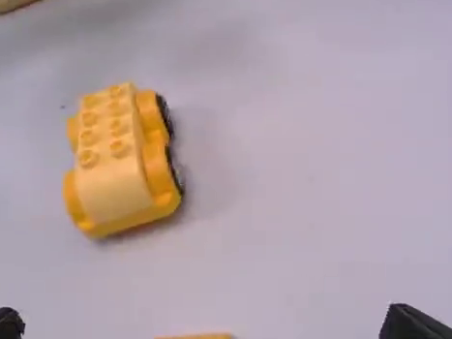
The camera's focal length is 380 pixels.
[request] How far should the hand move laterally to line up with the yellow block build at (124, 184), in meters?
[reply] 0.038 left
[request] the depth at the yellow block build at (124, 184), in meters?
[reply] 0.181
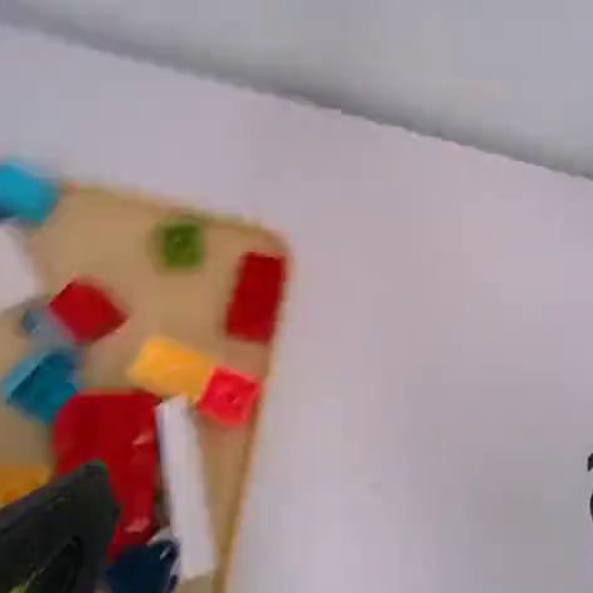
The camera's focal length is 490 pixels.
[request] How far should the hand move laterally to line up with the red block at (258, 288), in meters?
[reply] 0.069 left
[request] the depth at the red block at (258, 288), in meters?
[reply] 0.360
